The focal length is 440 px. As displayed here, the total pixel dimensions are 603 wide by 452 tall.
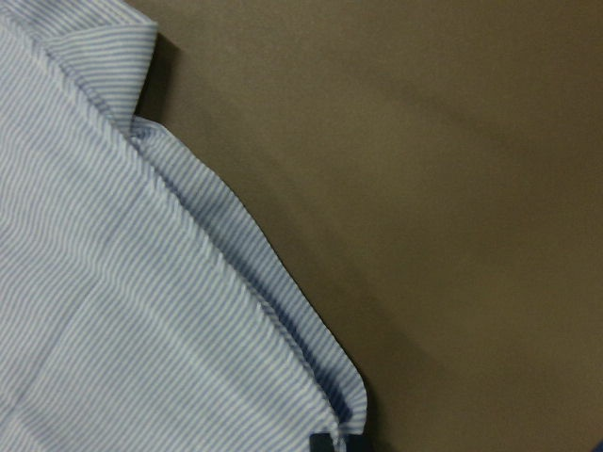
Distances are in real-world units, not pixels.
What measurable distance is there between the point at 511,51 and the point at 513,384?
0.120 m

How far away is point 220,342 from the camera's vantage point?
0.539ft

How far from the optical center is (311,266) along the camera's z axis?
6.75 inches

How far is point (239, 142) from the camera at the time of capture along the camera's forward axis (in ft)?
0.573

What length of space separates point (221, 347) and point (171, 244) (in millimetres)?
44

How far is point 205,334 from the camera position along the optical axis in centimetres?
16.5

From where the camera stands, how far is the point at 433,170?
16.1 cm

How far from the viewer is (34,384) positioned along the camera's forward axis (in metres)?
0.193

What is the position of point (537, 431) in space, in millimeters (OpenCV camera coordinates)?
(85, 75, 158)

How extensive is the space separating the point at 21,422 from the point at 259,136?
169 millimetres

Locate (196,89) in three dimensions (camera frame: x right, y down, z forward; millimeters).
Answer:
(-43, -55, 177)

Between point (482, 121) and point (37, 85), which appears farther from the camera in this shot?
point (37, 85)

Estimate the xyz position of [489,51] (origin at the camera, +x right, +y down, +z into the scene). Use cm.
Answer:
(6.7, -6.2, 15.5)

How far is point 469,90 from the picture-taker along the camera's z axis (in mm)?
157

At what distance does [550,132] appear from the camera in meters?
0.153

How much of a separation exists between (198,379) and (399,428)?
0.080m

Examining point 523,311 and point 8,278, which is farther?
point 8,278

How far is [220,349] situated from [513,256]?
11.3cm

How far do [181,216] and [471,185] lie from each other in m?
0.108

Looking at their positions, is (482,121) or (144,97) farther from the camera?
(144,97)

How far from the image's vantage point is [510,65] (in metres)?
0.154
